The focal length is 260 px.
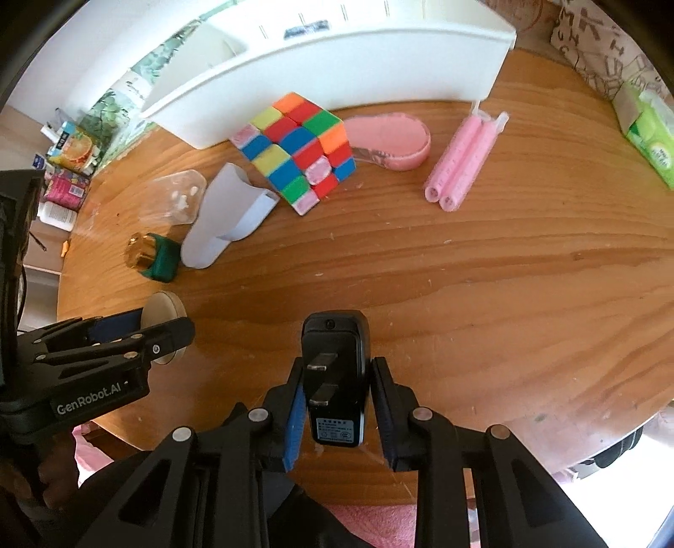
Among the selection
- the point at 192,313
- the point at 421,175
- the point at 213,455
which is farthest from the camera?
the point at 192,313

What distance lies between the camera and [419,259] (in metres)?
0.158

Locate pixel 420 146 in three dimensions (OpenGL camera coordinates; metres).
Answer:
(0.054, 0.103, -0.150)

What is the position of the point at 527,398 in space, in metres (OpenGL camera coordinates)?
(0.124, -0.067, -0.132)

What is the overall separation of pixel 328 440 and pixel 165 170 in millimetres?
311

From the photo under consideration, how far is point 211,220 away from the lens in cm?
17.0

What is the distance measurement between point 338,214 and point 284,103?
0.087 meters

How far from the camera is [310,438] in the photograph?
0.517 feet

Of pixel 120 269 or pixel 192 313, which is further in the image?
pixel 120 269

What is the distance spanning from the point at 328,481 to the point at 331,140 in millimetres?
221

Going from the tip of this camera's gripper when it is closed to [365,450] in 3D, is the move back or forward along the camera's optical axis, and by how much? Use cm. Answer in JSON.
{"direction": "forward", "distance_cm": 2.0}

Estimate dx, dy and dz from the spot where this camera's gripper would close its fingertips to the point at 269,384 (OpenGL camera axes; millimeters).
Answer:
(-50, -23, -38)

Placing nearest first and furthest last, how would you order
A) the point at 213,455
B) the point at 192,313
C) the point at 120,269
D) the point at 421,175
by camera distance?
the point at 213,455 < the point at 421,175 < the point at 192,313 < the point at 120,269

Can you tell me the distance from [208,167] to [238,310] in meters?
0.149

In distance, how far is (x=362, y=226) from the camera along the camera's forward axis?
167mm

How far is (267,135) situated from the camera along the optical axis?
129mm

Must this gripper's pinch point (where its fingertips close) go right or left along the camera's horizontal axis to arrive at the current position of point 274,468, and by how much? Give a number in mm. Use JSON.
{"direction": "left", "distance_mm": 21}

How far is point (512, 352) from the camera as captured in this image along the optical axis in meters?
0.139

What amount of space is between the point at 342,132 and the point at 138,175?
29.9 cm

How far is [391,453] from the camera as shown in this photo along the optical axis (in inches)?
2.57

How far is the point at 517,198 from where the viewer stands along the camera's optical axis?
147 millimetres

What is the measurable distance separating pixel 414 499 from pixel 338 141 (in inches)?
9.44

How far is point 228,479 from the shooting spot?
0.154ft

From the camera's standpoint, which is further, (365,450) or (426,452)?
(365,450)

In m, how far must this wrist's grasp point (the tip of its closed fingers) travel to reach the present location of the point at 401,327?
0.048

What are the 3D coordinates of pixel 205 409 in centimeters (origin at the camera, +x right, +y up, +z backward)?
(-11.0, -9.0, -17.6)
